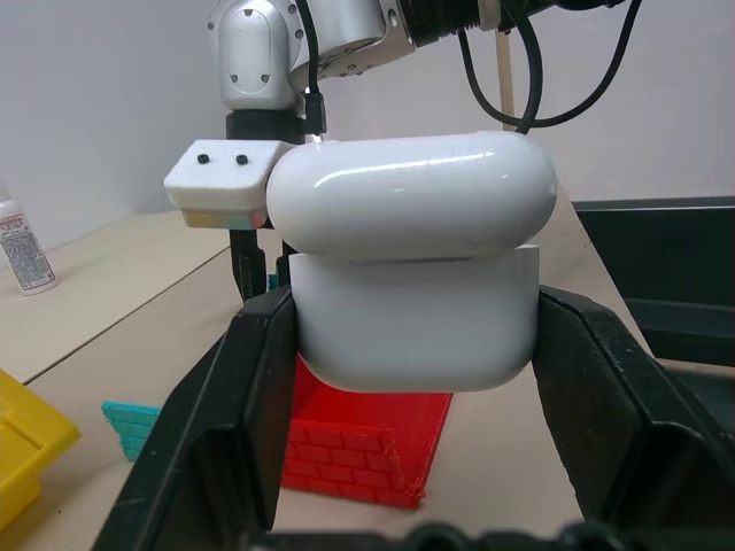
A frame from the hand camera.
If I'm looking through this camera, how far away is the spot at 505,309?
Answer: 9 centimetres
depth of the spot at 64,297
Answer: 47 centimetres
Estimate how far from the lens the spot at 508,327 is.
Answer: 9 centimetres
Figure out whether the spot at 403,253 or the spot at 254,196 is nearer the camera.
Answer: The spot at 403,253
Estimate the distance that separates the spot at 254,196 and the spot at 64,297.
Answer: 38 centimetres
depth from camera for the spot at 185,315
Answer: 37 centimetres
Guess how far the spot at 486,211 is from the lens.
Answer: 7 centimetres
